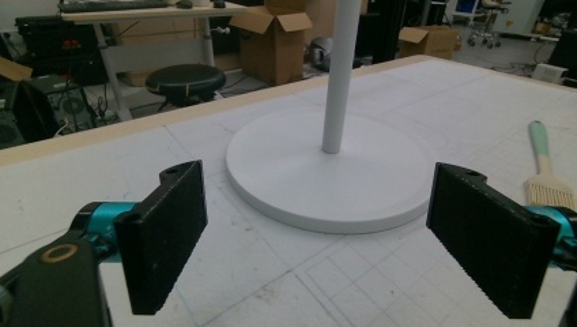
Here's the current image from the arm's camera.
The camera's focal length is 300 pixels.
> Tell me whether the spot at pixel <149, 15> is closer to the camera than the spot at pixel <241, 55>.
yep
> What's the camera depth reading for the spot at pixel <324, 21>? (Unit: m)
about 3.02 meters
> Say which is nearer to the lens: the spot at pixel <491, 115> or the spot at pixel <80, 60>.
the spot at pixel <491, 115>
